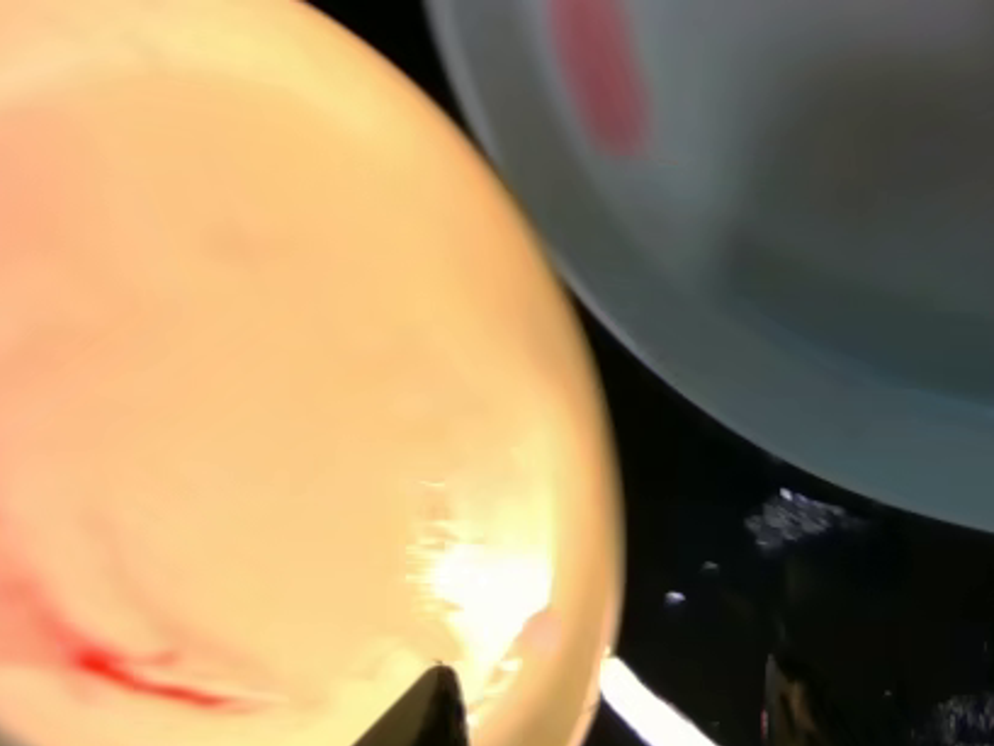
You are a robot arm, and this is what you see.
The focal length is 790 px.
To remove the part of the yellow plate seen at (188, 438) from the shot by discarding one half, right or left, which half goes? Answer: left
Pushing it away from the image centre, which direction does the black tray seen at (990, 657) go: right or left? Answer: right
